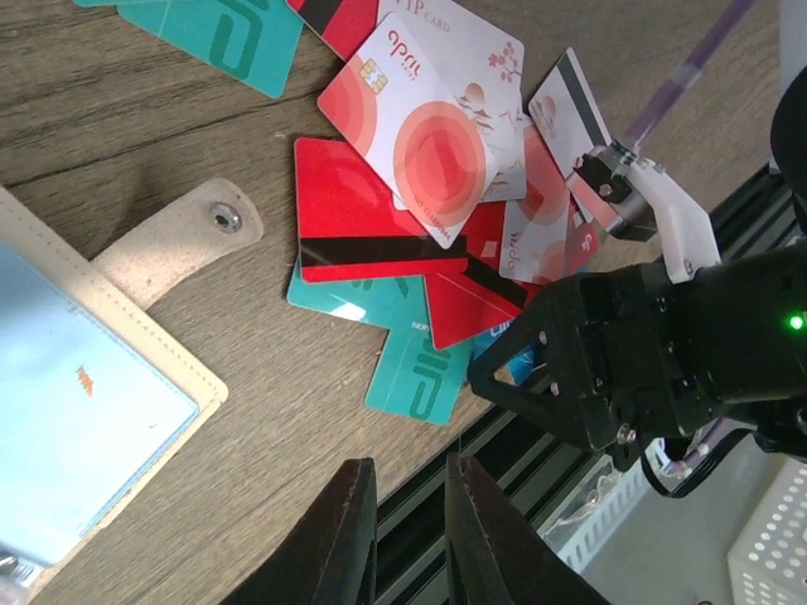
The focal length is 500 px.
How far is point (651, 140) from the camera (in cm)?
33.5
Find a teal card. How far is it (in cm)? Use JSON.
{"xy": [247, 38], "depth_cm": 16.8}
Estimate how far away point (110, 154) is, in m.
0.149
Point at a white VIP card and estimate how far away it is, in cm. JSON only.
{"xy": [391, 103], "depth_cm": 20.1}
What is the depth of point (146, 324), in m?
0.158
